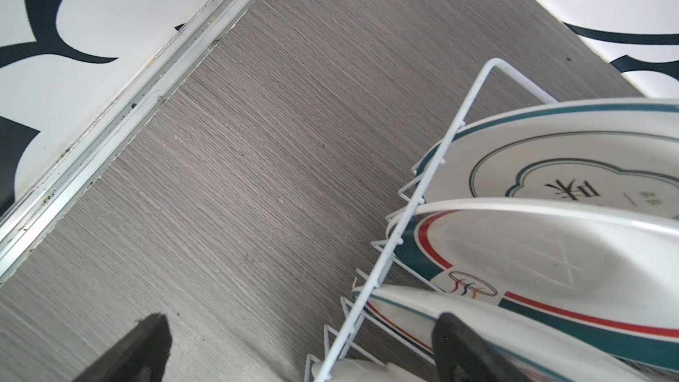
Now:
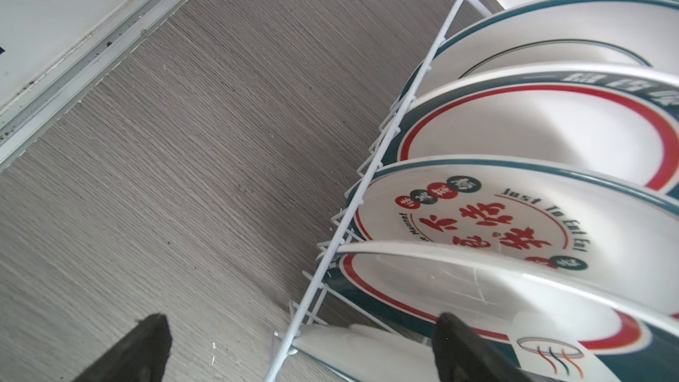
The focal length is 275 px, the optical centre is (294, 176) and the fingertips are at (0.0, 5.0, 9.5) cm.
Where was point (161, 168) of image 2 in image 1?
[172, 239]
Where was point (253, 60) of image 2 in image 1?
[262, 121]
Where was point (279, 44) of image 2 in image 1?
[290, 102]
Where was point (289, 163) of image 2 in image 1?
[299, 229]
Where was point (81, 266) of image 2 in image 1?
[100, 336]
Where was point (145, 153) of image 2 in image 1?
[157, 225]
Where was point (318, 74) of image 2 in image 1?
[332, 130]
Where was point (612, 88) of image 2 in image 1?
out of view
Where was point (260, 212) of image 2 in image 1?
[268, 282]
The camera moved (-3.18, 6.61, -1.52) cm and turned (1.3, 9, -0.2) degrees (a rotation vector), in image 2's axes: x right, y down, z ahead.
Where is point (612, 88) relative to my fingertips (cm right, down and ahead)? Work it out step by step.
Match in image 1: out of view, so can't triangulate
Estimated depth ≈ 13.1 cm
Right of the camera ≈ 15.2 cm
Down from the camera ≈ -3.9 cm
Offset = (right, down, depth) - fingertips = (15.2, -3.9, 13.1) - (0.0, 5.0, 9.5) = (15.2, -8.9, 3.6) cm
If I closed now, would that point be between the fingertips? no
